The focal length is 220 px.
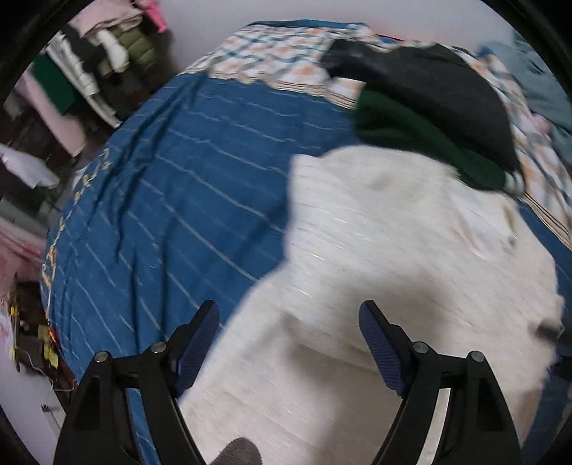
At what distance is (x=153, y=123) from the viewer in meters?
0.413

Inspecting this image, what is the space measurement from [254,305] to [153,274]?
17.3 centimetres

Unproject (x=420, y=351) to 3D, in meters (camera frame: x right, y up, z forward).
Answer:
(0.051, -0.041, 0.066)

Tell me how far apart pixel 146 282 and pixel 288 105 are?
417mm

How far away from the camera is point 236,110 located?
0.396 metres

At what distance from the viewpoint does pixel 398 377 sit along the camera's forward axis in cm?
6.1

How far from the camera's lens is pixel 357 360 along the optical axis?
0.189 m

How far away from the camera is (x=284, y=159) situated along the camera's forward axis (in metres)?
0.327

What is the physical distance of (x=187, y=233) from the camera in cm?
29.7

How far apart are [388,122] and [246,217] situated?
27.0cm

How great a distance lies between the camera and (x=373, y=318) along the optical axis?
0.092 metres

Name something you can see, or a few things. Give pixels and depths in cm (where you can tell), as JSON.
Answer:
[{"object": "large white fluffy garment", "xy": [393, 243]}, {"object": "plaid quilt", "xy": [271, 50]}, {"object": "dark green garment", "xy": [404, 129], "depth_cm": 27.7}, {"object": "blue striped bedsheet", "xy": [178, 179], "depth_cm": 34.0}]

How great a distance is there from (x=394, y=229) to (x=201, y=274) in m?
0.247

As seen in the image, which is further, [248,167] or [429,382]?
[248,167]

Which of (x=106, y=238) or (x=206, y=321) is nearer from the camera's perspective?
(x=206, y=321)

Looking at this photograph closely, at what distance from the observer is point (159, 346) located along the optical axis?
6.7cm

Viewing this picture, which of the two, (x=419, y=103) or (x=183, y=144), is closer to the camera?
(x=419, y=103)

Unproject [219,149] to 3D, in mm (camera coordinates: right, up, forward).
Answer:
(-123, 174, 353)
